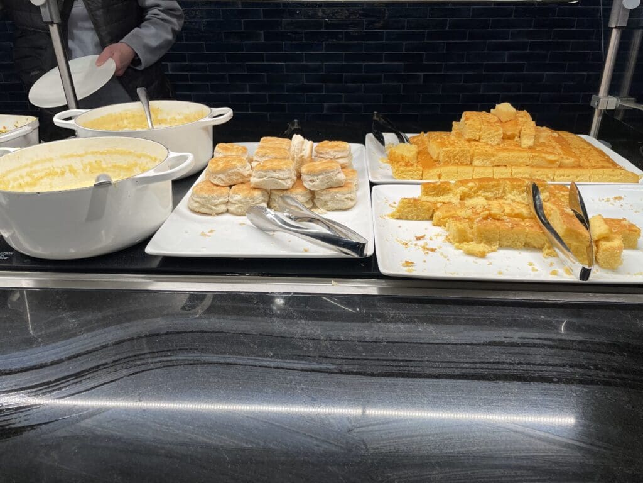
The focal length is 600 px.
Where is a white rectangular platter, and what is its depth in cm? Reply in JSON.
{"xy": [249, 237], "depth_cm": 95.8}
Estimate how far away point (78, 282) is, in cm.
89.7
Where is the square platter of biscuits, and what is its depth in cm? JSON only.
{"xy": [265, 187], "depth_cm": 103.7}
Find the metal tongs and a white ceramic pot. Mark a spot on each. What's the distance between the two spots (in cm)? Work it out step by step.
Metal tongs: pixel (297, 230), depth ~ 91.6 cm
White ceramic pot: pixel (162, 135), depth ~ 111.2 cm
Gap across the image ~ 31.5 cm
Depth gap = 111.2 - 91.6 = 19.6 cm
Straight-line distance = sqrt(gap across the image**2 + depth gap**2) = sqrt(31.5**2 + 19.6**2) = 37.1 cm
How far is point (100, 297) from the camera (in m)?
0.871
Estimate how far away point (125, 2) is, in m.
1.469
